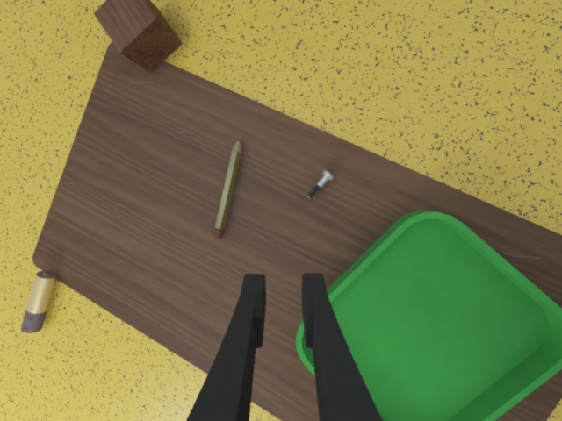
Input: At what distance from the camera does the cube seen at (138,31) appear?
1) 12.2 cm
2) 23.0 cm
Output: 2
Input: depth of the pencil seen at (227,191)
1) 47.7 cm
2) 25.7 cm
3) 88.7 cm
Output: 2
Input: Say which is nearer to the lens: the tray seen at (443,324) or the battery seen at (39,302).
1) the battery
2) the tray
Output: 2
Input: Seen from the camera, which is farther off, the spot at pixel (187,339) or the bolt seen at (320,182)?
1) the bolt seen at (320,182)
2) the spot at pixel (187,339)
Output: 2
Input: Farther one, the spot at pixel (386,419) or the spot at pixel (124,112)?
1) the spot at pixel (386,419)
2) the spot at pixel (124,112)
Output: 2
Input: What is the distance between the cube seen at (138,31) and the pencil seen at (227,191), measured point to point?
1) 6.4 cm
2) 9.8 cm
3) 14.9 cm
Output: 3
Input: For the log: distance between the spot at pixel (327,246) and the spot at pixel (270,117)?
1) 12.8 cm
2) 4.4 cm
3) 7.5 cm
4) 21.8 cm
Output: 1
